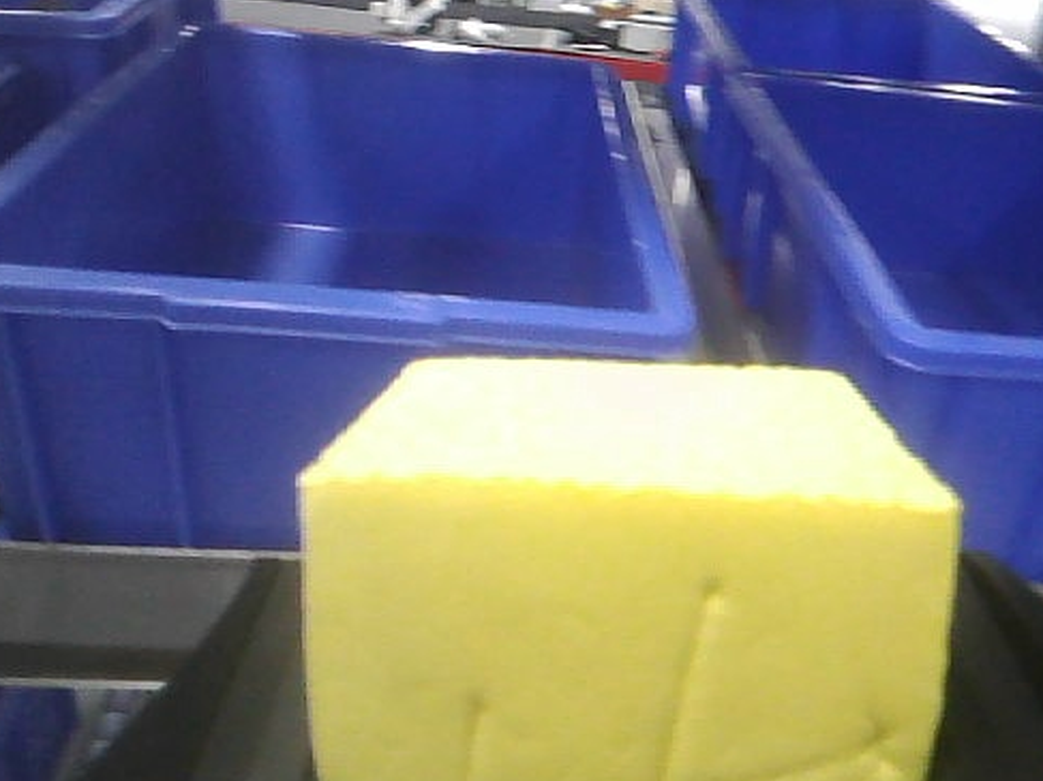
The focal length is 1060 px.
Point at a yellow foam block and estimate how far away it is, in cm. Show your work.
Pixel: (632, 655)
Edge pixels: (305, 622), (949, 622)
Apparent span = 949 - 305 = 644 px
True span: about 5.1 cm
Depth = focal length * true span / apparent span = 1060 * 5.1 / 644 = 8.4 cm
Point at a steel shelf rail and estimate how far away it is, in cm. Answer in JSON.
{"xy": [67, 610], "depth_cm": 53.5}
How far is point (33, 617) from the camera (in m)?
0.530
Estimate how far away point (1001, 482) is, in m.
0.571
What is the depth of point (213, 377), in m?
0.500
